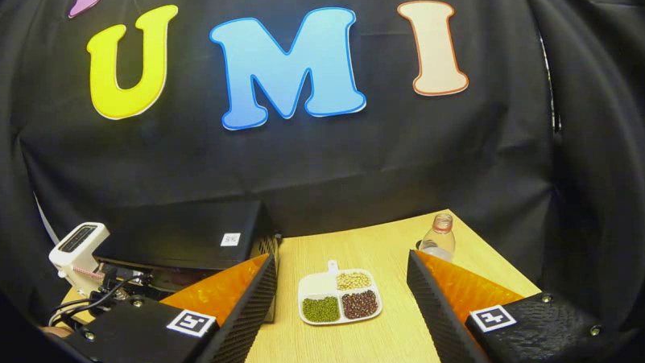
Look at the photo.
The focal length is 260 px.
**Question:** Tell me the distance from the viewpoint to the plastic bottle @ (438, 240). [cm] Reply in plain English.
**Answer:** From the lens, the plastic bottle @ (438, 240) is about 34.6 centimeters away.

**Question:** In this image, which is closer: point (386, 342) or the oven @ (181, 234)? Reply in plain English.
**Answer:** From the camera's viewpoint, the closer of point (386, 342) and the oven @ (181, 234) is point (386, 342).

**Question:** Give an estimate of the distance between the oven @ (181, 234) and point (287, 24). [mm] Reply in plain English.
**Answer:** Measured in 3D, the distance from the oven @ (181, 234) to point (287, 24) is 524 millimeters.

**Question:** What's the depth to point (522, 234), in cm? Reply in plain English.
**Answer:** The z-distance from the camera to point (522, 234) is 68.3 centimeters.

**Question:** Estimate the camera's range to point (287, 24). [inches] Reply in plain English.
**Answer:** Point (287, 24) sits 17.8 inches from the camera.

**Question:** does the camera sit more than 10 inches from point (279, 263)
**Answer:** yes

